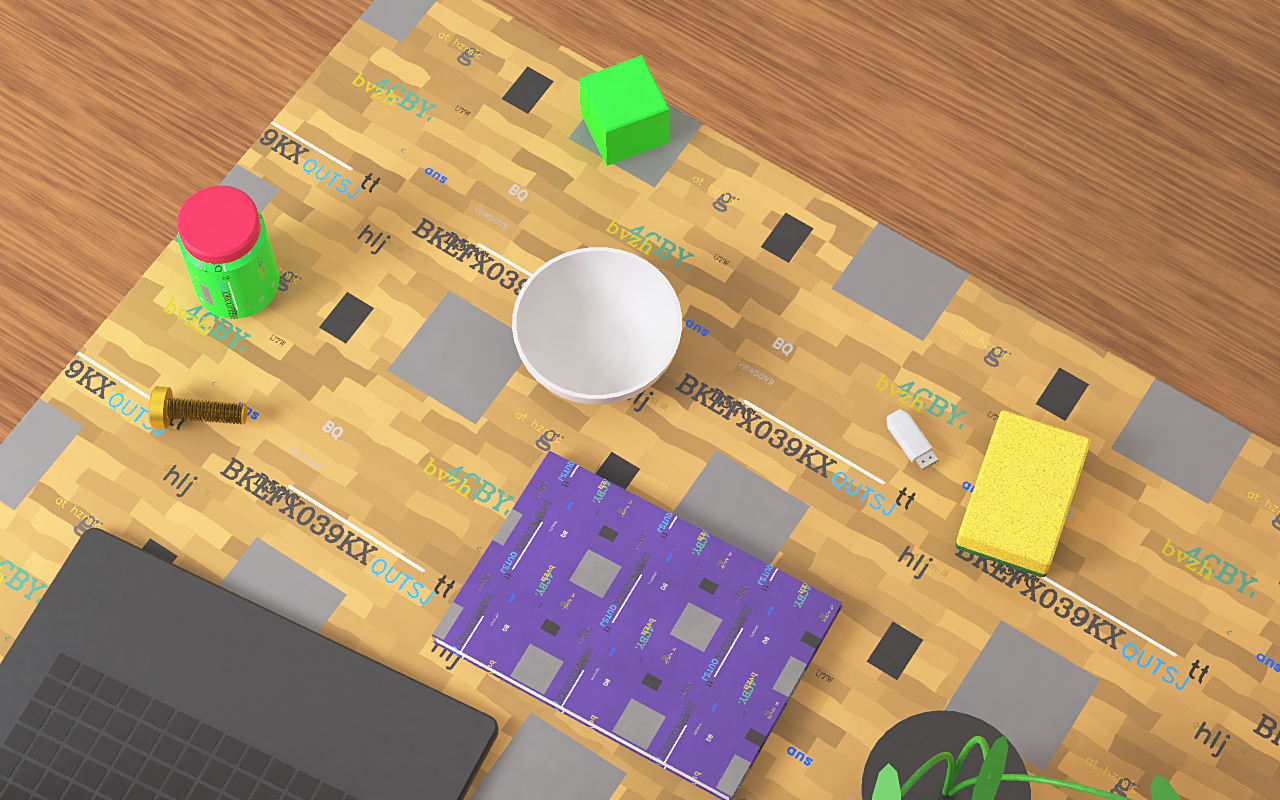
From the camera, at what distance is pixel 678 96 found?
290.5cm

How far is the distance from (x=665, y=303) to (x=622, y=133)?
5.62 inches

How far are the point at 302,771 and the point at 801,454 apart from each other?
42.1cm

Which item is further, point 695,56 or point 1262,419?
point 695,56

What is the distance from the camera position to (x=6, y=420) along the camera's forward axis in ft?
8.97

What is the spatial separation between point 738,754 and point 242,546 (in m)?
0.38

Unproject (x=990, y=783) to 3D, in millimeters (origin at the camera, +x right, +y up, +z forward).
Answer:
(194, -213, 1406)

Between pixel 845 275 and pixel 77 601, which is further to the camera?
pixel 845 275

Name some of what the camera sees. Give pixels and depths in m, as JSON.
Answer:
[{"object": "bowl", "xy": [597, 325], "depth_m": 1.873}, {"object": "jar", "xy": [227, 252], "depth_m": 1.792}]

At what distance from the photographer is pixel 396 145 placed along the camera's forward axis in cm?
194.4

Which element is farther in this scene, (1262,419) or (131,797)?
(1262,419)

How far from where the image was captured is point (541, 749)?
1.74 meters

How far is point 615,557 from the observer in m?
1.78

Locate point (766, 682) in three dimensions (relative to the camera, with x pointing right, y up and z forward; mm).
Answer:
(87, -194, 1743)

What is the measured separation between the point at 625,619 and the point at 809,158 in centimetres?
120.2

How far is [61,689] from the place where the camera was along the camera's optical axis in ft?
5.72

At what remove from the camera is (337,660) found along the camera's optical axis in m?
1.75

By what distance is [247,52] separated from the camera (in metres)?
2.93
